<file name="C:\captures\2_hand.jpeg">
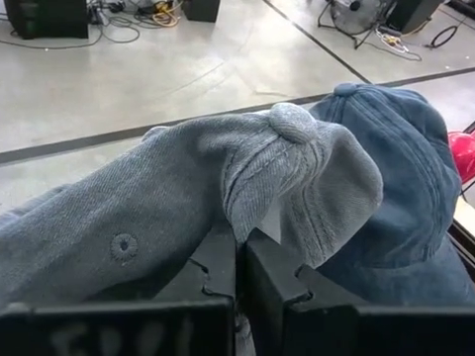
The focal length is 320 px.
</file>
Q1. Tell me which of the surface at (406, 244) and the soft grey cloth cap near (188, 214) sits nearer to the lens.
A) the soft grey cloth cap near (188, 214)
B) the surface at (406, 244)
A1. A)

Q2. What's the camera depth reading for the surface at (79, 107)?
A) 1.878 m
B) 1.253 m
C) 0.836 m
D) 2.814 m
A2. A)

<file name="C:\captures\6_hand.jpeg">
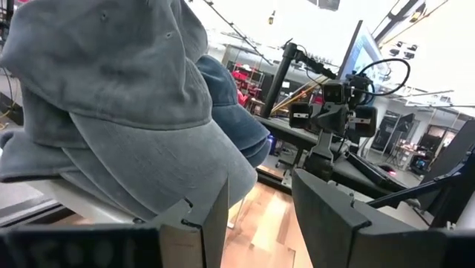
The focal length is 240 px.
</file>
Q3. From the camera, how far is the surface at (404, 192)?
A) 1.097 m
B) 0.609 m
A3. B)

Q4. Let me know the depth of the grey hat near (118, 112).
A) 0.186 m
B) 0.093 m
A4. A)

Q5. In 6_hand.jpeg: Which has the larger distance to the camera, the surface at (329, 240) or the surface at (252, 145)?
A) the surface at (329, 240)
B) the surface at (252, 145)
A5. B)

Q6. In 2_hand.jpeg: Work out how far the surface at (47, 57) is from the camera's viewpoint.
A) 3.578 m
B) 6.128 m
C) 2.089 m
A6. C)

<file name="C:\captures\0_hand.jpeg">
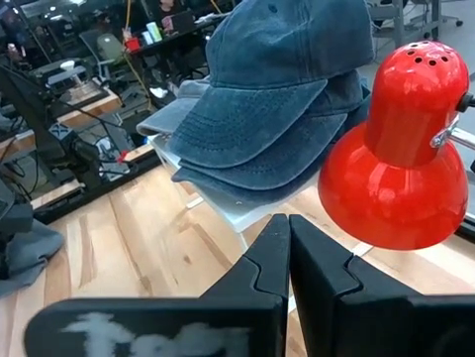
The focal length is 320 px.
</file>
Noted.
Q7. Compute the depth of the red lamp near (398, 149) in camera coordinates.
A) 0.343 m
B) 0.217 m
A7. B)

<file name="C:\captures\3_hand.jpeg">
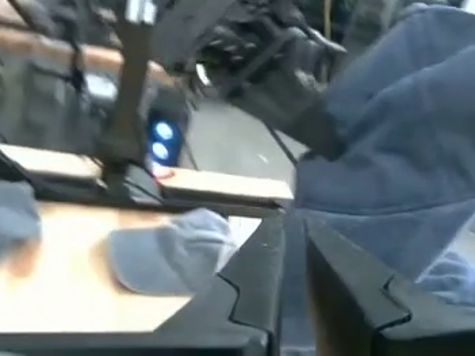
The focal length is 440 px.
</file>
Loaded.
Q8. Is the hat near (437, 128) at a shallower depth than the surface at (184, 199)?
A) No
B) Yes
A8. B)

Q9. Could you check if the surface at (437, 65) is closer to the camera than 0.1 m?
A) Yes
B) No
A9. B)

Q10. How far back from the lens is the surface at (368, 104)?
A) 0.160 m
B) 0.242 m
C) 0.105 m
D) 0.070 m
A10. B)

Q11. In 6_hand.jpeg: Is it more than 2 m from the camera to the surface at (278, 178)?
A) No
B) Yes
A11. A)

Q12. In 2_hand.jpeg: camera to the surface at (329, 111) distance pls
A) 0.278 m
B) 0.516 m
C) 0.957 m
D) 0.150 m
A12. A)

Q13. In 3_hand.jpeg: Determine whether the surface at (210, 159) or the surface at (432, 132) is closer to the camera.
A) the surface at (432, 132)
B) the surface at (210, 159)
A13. A)

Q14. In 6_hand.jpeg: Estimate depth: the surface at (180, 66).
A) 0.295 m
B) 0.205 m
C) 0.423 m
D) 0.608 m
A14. B)

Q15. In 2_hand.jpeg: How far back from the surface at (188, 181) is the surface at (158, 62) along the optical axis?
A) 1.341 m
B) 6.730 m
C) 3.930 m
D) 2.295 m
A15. D)

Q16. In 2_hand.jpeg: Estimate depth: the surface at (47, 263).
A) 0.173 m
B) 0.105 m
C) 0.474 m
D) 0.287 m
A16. B)

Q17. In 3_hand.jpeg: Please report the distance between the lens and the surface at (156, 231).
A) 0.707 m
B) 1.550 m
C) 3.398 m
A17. A)

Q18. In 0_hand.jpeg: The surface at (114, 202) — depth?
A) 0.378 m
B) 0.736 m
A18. B)

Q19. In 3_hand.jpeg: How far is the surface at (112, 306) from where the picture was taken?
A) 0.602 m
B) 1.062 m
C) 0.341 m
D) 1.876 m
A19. A)

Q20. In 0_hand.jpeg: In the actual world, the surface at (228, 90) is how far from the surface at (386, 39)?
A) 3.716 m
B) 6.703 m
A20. A)

